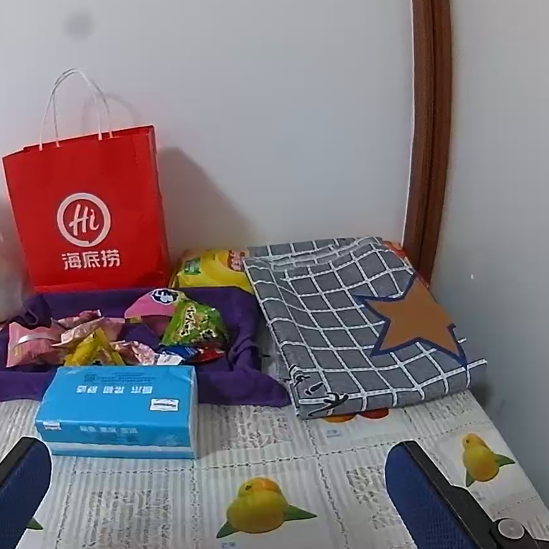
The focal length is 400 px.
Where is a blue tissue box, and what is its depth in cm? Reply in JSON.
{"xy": [95, 411], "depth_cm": 35.7}
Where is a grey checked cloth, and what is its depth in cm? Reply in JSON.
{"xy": [312, 289], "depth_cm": 58.8}
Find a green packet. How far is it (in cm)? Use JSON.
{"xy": [195, 321], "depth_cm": 48.2}
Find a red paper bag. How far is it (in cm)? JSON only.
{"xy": [84, 197], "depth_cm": 52.6}
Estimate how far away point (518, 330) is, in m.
0.457
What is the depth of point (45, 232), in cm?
55.4
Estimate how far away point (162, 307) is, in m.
0.503
